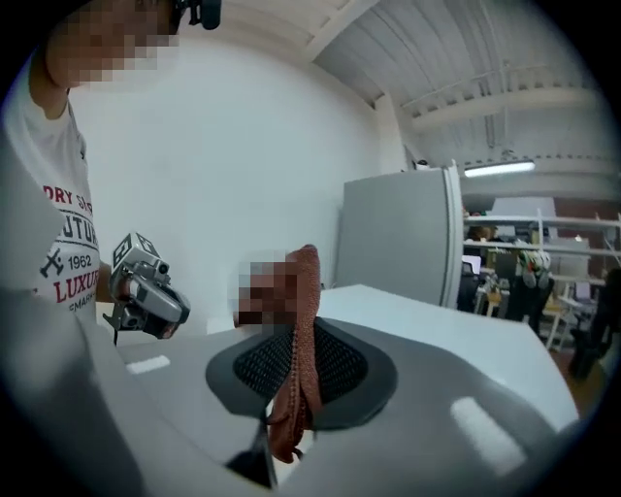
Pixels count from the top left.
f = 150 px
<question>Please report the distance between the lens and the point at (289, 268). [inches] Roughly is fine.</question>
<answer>~4in</answer>
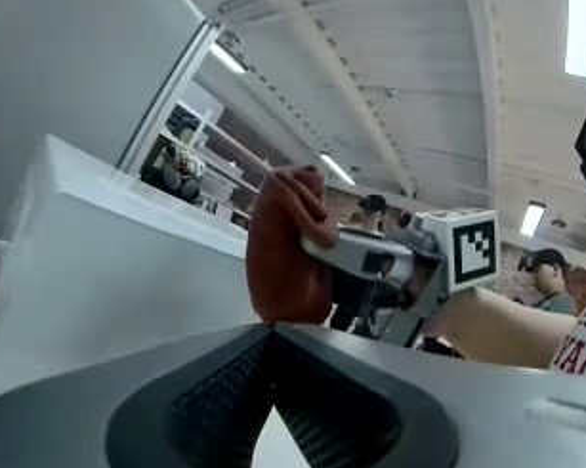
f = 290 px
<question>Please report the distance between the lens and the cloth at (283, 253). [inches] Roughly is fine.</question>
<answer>~10in</answer>
